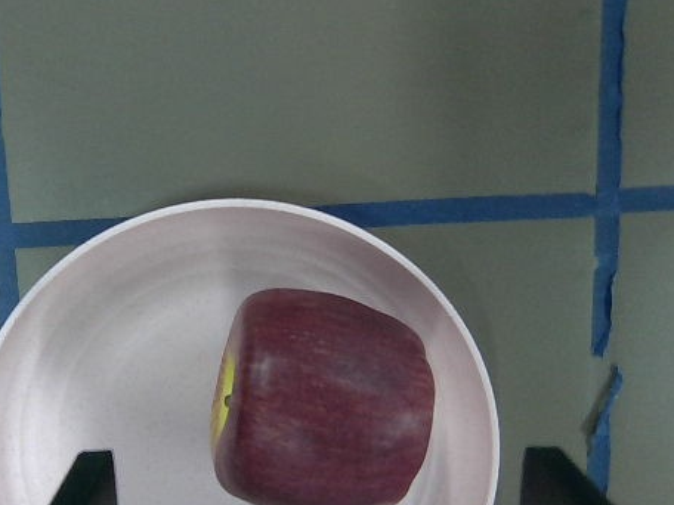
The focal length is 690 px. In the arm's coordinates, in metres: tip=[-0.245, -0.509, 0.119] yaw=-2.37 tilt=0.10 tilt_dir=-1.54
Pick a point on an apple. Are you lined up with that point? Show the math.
Apple: pixel (322, 400)
Going straight down, the gripper lands at: (301, 418)
Offset right in the image: about 0.006 m
Offset up in the image: about 0.004 m
Image right, in the arm's axes = (cos(yaw), sin(yaw)) = (cos(-2.37), sin(-2.37)) = (-0.717, -0.697)
Image up, in the arm's axes = (-sin(yaw), cos(yaw)) = (0.697, -0.717)
Move = offset right * image right + offset up * image up = 0.006 * (-0.717, -0.697) + 0.004 * (0.697, -0.717) = (-0.002, -0.007) m
Goal = tip + move = (-0.245, -0.509) + (-0.002, -0.007) = (-0.247, -0.516) m
Length of the move = sqrt((-0.002)^2 + (-0.007)^2) = 0.007 m
Lined up (within 0.02 m)? 0.007 < 0.02, so yes
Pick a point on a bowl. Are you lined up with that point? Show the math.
Bowl: pixel (102, 361)
Going straight down, the gripper lands at: (301, 418)
Offset right in the image: about -0.071 m
Offset up in the image: about 0.002 m
Image right, in the arm's axes = (cos(yaw), sin(yaw)) = (cos(-2.37), sin(-2.37)) = (-0.717, -0.697)
Image up, in the arm's axes = (-sin(yaw), cos(yaw)) = (0.697, -0.717)
Move = offset right * image right + offset up * image up = -0.071 * (-0.717, -0.697) + 0.002 * (0.697, -0.717) = (0.052, 0.048) m
Goal = tip + move = (-0.245, -0.509) + (0.052, 0.048) = (-0.193, -0.461) m
Length of the move = sqrt(0.052^2 + 0.048^2) = 0.071 m
Lined up (within 0.02 m)? 0.071 >= 0.02, so no
